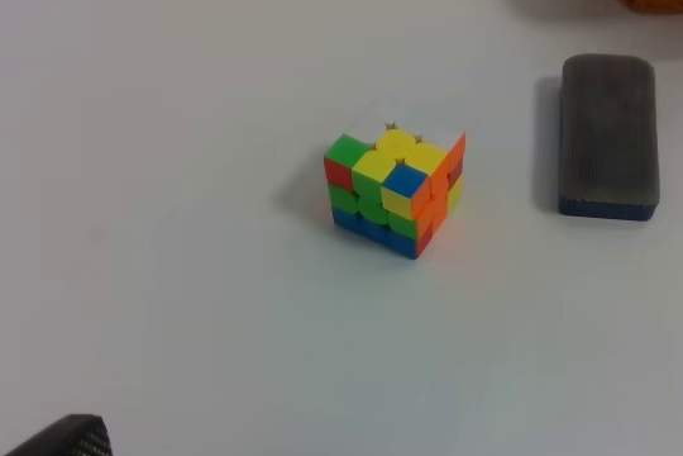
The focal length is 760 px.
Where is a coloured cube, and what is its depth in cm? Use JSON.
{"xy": [395, 191], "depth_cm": 29.5}
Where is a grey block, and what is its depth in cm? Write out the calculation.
Location: (607, 133)
Edges: (559, 137), (657, 137)
Size in pixels = 657 - 559 = 98 px
Physical size ≈ 4.3 cm
Depth = focal length × physical size / size in pixels = 760 × 4.3 / 98 = 33.3 cm
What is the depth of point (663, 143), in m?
0.356
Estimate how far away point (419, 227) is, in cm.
31.1
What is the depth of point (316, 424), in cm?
28.6
